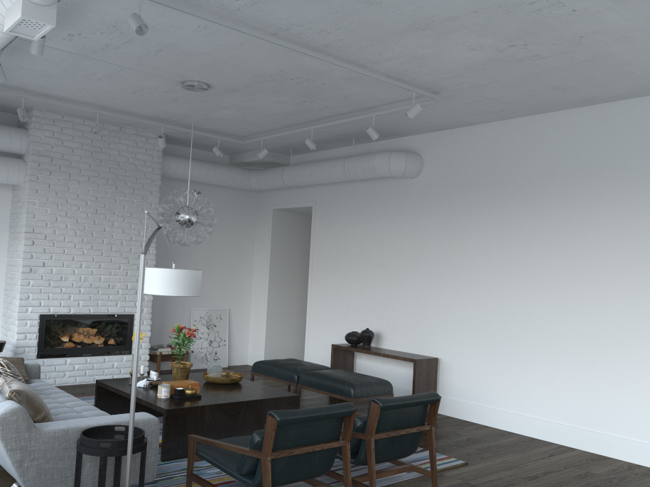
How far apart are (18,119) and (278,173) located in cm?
340

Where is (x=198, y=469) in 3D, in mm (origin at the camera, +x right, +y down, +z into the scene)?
(-925, 1655, 4598)

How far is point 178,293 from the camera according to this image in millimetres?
4634

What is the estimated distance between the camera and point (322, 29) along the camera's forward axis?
4474 mm

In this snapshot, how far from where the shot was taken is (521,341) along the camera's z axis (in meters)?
6.41

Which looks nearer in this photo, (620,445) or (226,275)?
(620,445)

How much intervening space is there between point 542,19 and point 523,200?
2.65 m

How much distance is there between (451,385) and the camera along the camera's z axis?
700cm

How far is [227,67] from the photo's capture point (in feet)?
17.8

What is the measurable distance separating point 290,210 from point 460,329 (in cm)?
372

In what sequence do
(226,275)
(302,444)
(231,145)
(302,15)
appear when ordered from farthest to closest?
(226,275)
(231,145)
(302,15)
(302,444)

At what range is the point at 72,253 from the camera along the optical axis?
7.46m

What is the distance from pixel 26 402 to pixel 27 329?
377cm

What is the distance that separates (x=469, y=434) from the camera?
20.3ft

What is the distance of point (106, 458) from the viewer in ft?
10.9

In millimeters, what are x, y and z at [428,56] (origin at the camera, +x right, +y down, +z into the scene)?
(802, -1459, 4921)

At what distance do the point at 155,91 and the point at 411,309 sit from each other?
3777 mm

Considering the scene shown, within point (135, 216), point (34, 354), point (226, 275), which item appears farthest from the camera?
point (226, 275)

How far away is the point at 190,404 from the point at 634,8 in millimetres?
4157

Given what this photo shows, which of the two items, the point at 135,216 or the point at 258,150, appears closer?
the point at 135,216

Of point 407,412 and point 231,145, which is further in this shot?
point 231,145

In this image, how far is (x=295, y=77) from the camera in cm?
562

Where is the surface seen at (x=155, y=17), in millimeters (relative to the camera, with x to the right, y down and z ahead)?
(-1188, -1590, 4388)
